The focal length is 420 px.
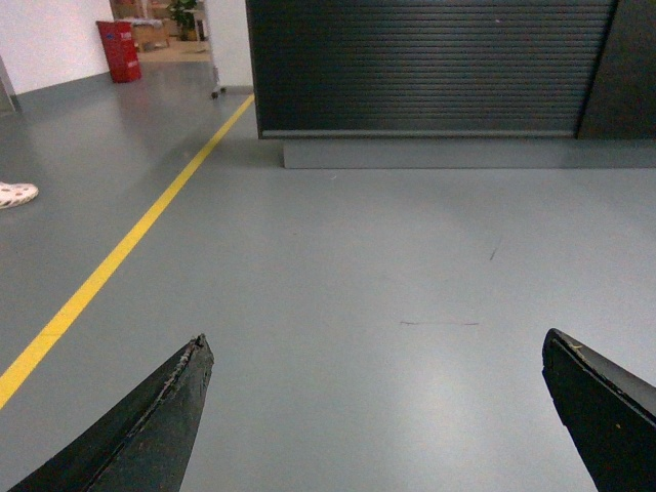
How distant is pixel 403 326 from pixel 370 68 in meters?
1.074

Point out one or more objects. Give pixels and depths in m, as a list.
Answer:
- white shoe (15, 193): 1.498 m

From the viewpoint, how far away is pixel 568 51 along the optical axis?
1.536 metres

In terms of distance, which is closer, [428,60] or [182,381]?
[182,381]

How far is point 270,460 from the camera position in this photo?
26.62 inches

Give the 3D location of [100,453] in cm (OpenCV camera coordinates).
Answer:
(-3.8, 3.2, 6.5)

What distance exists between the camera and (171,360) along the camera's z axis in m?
0.088

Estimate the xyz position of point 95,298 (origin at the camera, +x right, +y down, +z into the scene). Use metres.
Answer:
(-0.615, 0.114, 1.036)

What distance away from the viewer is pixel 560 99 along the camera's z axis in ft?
5.333

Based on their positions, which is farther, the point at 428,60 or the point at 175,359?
the point at 428,60

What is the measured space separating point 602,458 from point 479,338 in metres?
0.890

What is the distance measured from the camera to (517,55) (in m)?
1.544

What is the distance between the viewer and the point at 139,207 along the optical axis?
149.1 cm

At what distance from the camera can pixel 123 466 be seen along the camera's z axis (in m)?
0.068

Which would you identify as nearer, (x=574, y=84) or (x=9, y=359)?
(x=9, y=359)

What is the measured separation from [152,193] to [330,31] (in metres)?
0.914

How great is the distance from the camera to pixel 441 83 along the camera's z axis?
1.593 meters

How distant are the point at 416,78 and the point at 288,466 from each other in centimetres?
143.1
